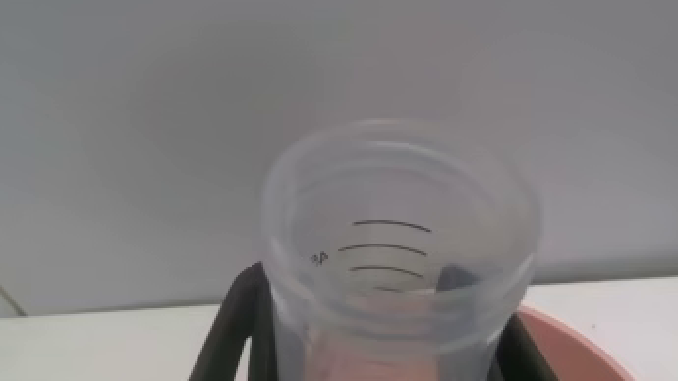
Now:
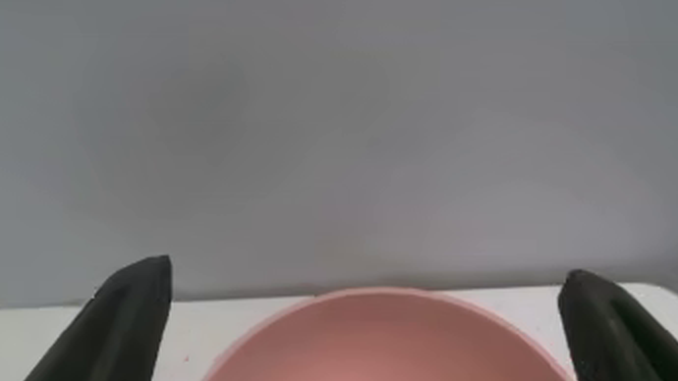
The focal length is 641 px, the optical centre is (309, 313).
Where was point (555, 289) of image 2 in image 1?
[616, 284]
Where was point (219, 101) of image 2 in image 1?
[248, 91]
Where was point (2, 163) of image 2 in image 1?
[23, 165]
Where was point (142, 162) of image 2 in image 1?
[168, 159]
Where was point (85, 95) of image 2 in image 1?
[105, 89]
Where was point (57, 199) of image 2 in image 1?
[81, 200]
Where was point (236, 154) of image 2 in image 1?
[268, 147]
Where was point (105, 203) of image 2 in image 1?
[130, 203]
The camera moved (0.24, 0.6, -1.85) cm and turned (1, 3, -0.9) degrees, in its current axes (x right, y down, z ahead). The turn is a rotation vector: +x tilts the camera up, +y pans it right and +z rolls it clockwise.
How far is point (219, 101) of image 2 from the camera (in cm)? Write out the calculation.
In image 1: (248, 91)
Lens distortion: small
Corrected for the turn = (248, 91) rotated by (-1, -3, 0.9) degrees = (218, 101)
Shift in x = 218 - 219 = -1 px, too small to triangulate
Estimated depth ≈ 25.1 cm
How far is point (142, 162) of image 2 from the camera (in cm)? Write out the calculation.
In image 1: (168, 159)
Lens distortion: small
Corrected for the turn = (168, 159) rotated by (-1, -3, 0.9) degrees = (135, 166)
Shift in x = 135 - 142 = -7 px, too small to triangulate
Estimated depth ≈ 27.5 cm
